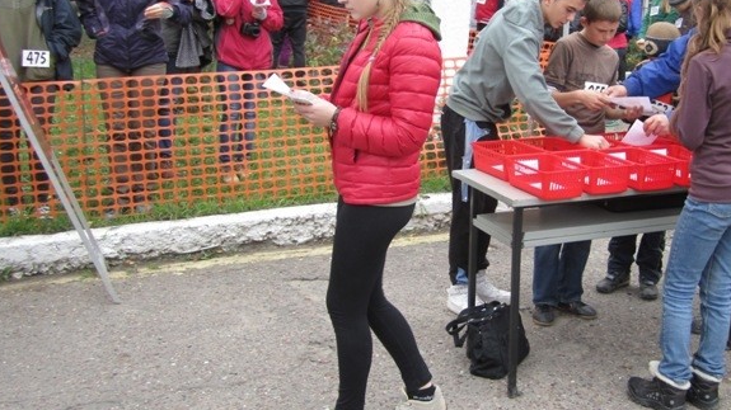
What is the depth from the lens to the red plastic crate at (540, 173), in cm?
345.7
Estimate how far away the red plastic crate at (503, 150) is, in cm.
383.6
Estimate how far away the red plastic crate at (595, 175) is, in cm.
362.7
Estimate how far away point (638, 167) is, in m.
3.703
